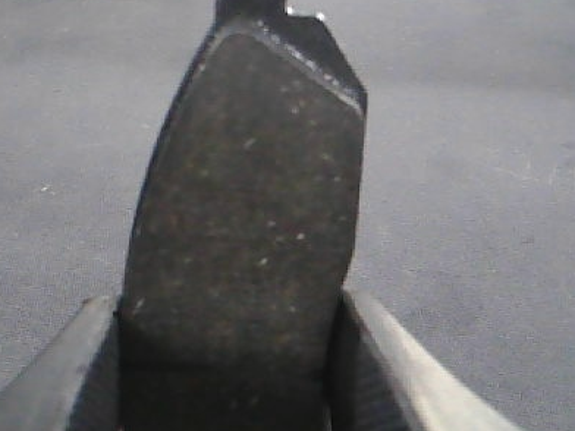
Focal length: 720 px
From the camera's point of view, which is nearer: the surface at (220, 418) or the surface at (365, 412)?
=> surface at (365, 412)
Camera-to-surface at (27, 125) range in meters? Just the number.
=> 0.649
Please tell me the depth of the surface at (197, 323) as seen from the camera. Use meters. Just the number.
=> 0.121
